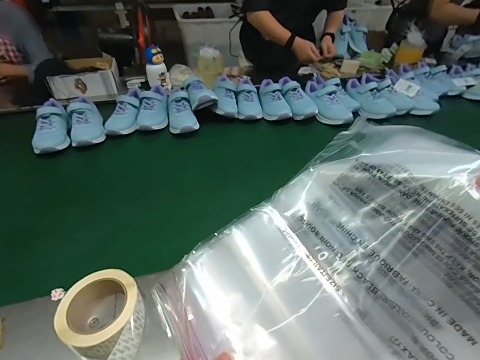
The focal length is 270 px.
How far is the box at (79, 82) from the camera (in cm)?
106.7
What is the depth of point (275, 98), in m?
0.939
